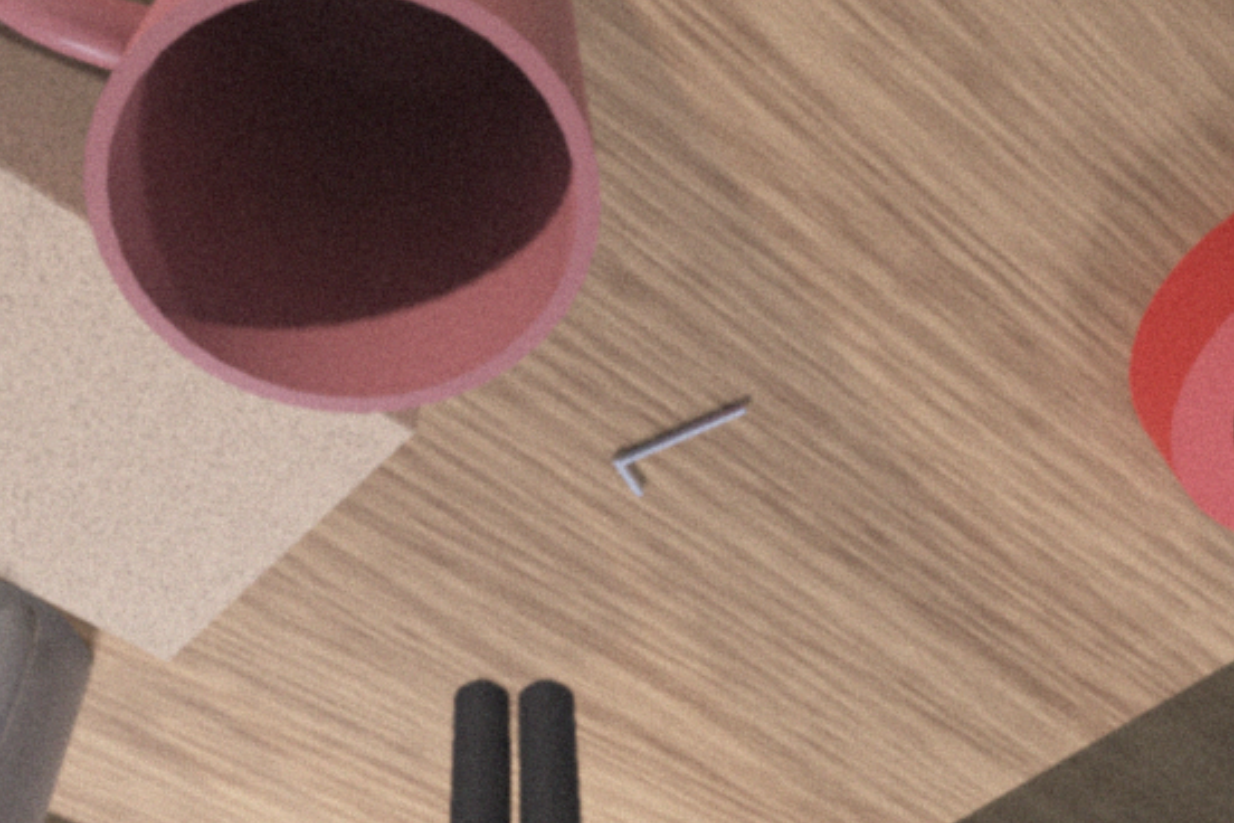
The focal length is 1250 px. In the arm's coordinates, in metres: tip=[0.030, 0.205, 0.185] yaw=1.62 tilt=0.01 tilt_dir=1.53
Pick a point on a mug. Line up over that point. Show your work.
Mug: at (320, 115)
Where the gripper would land: (498, 38)
Offset right in the picture ≈ -0.037 m
Offset up in the picture ≈ -0.008 m
Picture right, in the arm's axes = (cos(yaw), sin(yaw)) = (cos(1.62), sin(1.62)) = (-0.049, 0.999)
Picture up, in the arm's axes = (-sin(yaw), cos(yaw)) = (-0.999, -0.049)
Move = offset right * picture right + offset up * picture up = -0.037 * (-0.049, 0.999) + (-0.008) * (-0.999, -0.049) = (0.010, -0.037) m
Goal = tip + move = (0.030, 0.205) + (0.010, -0.037) = (0.040, 0.168) m
Length of the move = sqrt(0.010^2 + (-0.037)^2) = 0.038 m
Lined up to begin with (within 0.02 m)? 0.038 >= 0.02, so no
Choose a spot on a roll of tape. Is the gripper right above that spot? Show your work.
Roll of tape: at (1232, 327)
Where the gripper would land: (498, 38)
Offset right in the picture ≈ 0.166 m
Offset up in the picture ≈ -0.065 m
Picture right, in the arm's axes = (cos(yaw), sin(yaw)) = (cos(1.62), sin(1.62)) = (-0.049, 0.999)
Picture up, in the arm's axes = (-sin(yaw), cos(yaw)) = (-0.999, -0.049)
Move = offset right * picture right + offset up * picture up = 0.166 * (-0.049, 0.999) + (-0.065) * (-0.999, -0.049) = (0.057, 0.169) m
Goal = tip + move = (0.030, 0.205) + (0.057, 0.169) = (0.087, 0.374) m
Length of the move = sqrt(0.057^2 + 0.169^2) = 0.178 m
Lined up (within 0.02 m)? 0.178 >= 0.02, so no
